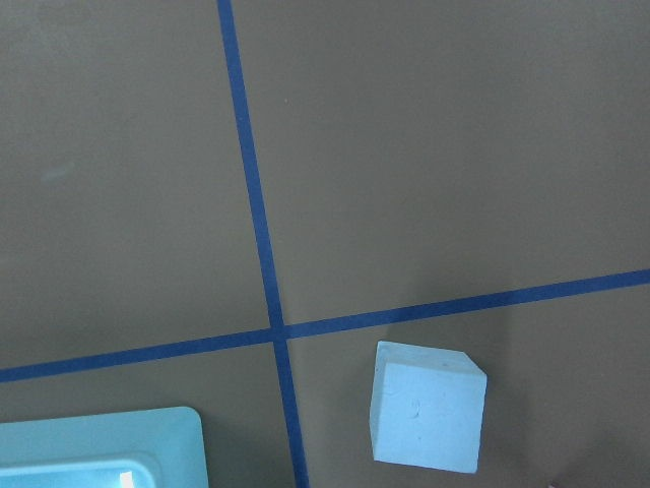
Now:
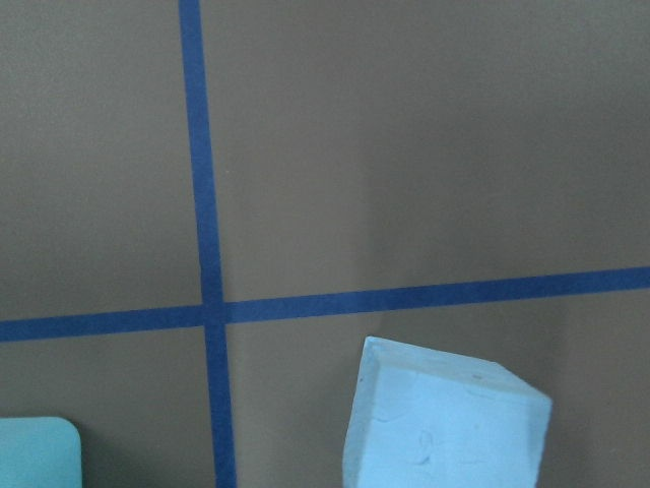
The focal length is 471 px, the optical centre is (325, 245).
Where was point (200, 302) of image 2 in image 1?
[269, 326]
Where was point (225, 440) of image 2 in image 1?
[293, 413]
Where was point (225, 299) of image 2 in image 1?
[285, 323]
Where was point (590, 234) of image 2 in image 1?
[520, 264]
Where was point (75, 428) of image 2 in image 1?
[197, 413]
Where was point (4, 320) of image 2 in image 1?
[144, 347]
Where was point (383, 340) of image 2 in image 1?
[389, 343]
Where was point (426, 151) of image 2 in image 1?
[408, 218]
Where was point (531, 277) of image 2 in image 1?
[483, 295]
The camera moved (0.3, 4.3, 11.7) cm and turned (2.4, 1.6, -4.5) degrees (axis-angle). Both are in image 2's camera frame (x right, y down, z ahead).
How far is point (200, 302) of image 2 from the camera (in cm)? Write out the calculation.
Match in image 1: (269, 326)
Lens distortion: small
With the camera's turn undone = (269, 326) rotated by (-2.4, -1.6, 4.5) degrees = (248, 342)
Parallax in x = 248 - 200 = 48 px
Pixels from centre = 248 - 325 = -77 px
Depth = (focal length × move right - pixels from centre × move ahead) / parallax = (471 × 0.3 - (-77) × 11.7) / 48 = (141.3 - (-900.9)) / 48 = 1042.2 / 48 = 21.7 cm
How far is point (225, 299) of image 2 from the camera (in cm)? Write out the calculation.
Match in image 1: (285, 323)
Lens distortion: small
With the camera's turn undone = (285, 323) rotated by (-2.4, -1.6, 4.5) degrees = (265, 340)
Parallax in y = 340 - 299 = 41 px
Pixels from centre = 340 - 245 = 95 px
Depth = (focal length × move down - pixels from centre × move ahead) / parallax = (471 × 4.3 - 95 × 11.7) / 41 = (2025.3 - 1111.5) / 41 = 913.8 / 41 = 22.3 cm
